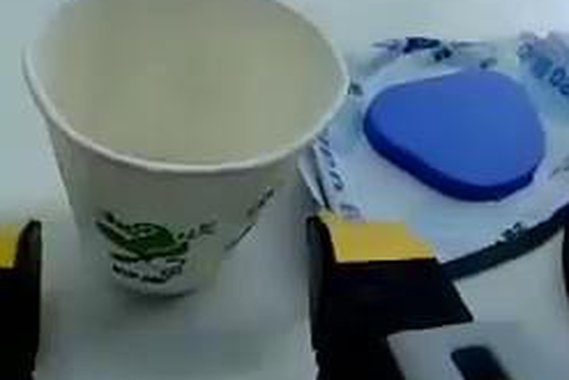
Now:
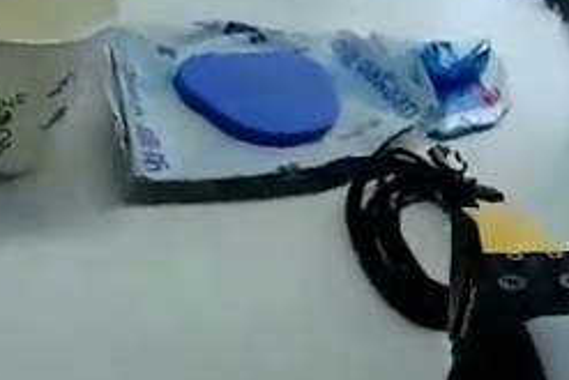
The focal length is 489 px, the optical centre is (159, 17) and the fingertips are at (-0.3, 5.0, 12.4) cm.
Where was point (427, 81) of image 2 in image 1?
out of view
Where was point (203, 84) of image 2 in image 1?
[400, 127]
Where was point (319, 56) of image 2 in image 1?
[507, 69]
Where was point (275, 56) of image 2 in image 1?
[464, 76]
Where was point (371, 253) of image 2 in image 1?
out of view
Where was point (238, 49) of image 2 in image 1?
[424, 73]
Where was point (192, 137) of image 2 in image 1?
[400, 204]
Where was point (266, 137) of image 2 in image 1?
[482, 191]
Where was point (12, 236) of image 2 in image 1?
[184, 375]
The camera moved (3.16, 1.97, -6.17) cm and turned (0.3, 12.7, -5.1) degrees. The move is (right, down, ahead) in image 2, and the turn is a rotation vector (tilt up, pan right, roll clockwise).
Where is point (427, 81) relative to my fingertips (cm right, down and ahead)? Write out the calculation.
In image 1: out of view, so can't triangulate
Estimated depth ≈ 30.9 cm
Right of the camera ≈ 19.1 cm
Down from the camera ≈ 4.6 cm
Offset = (right, down, depth) - fingertips = (19.1, 4.6, 30.9) - (-0.3, 5.0, 12.4) = (19.4, -0.4, 18.5) cm
If I closed now, would that point be between the fingertips? no
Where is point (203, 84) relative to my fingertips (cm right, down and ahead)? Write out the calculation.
In image 1: (400, 127)
Lens distortion: too large to triangulate
Estimated depth ≈ 26.8 cm
Right of the camera = (x - centre x) * depth / focal length = (203 - 159) * 26.8 / 489 = 2.4 cm
Down from the camera = (y - centre y) * depth / focal length = (84 - 17) * 26.8 / 489 = 3.7 cm
Offset = (right, down, depth) - fingertips = (2.4, 3.7, 26.8) - (-0.3, 5.0, 12.4) = (2.7, -1.3, 14.4) cm
If I closed now, would that point be between the fingertips? no
